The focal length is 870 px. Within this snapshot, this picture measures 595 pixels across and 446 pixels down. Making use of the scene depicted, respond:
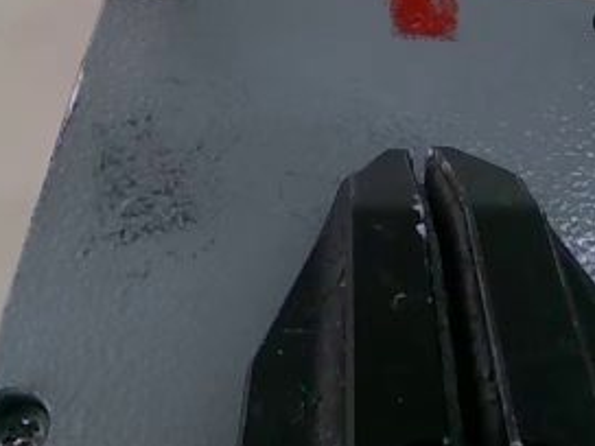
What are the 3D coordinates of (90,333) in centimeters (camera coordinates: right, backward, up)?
(-2.1, -9.1, -1.1)

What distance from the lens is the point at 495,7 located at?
111mm

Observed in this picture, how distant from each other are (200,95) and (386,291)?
0.04 metres

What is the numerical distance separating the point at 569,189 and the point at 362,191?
26 millimetres

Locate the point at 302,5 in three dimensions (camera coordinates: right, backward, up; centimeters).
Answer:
(0.1, -10.9, 2.8)

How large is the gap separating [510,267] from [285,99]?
0.04 meters

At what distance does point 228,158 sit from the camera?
0.325ft

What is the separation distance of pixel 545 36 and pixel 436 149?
25mm

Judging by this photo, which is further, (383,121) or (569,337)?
(383,121)

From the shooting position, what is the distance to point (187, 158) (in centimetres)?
9.9

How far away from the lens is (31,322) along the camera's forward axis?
9.1cm

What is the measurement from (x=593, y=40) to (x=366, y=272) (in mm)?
54

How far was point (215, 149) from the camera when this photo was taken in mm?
99

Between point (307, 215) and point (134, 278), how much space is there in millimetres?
20

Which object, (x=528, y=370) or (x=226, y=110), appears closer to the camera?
(x=528, y=370)

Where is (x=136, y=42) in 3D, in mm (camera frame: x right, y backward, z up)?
(-20, -105, 22)

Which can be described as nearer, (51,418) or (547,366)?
(547,366)

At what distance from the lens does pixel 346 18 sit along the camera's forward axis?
0.11m

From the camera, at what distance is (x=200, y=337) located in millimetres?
90

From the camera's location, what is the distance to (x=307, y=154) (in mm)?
99

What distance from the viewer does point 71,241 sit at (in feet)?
0.31
